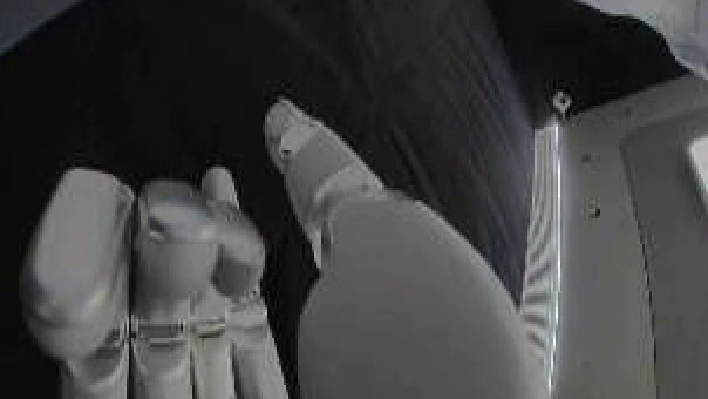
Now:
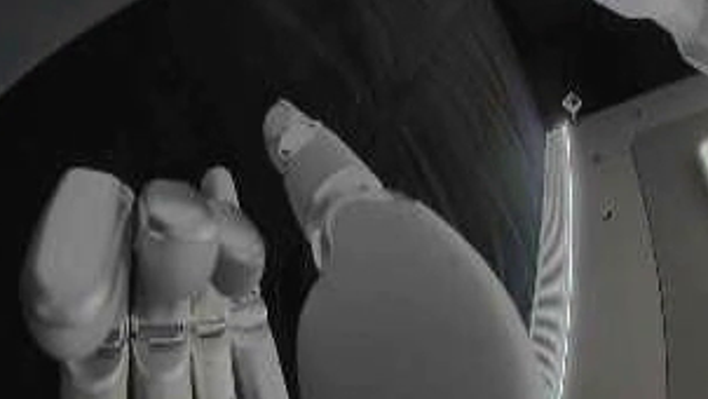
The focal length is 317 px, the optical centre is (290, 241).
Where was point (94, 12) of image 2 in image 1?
out of view
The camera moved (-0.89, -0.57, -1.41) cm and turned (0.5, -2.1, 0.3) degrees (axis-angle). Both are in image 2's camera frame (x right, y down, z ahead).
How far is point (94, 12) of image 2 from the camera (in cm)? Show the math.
Match in image 1: out of view, so can't triangulate
Depth ≈ 25.6 cm
